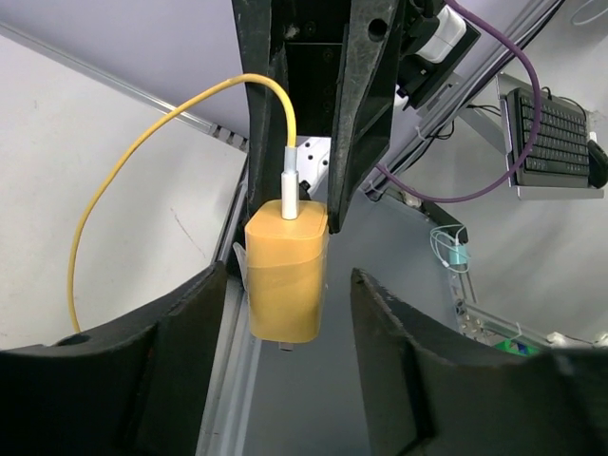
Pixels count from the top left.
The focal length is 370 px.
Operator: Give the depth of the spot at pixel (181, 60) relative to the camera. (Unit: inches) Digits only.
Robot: 28
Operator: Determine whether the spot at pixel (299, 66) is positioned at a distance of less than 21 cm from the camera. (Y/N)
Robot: Y
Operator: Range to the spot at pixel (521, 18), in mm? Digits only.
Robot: 604
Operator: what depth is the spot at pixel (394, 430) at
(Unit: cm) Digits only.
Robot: 8
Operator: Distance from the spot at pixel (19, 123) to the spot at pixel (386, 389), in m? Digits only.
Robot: 0.66
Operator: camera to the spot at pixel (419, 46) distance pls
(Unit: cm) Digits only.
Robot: 29
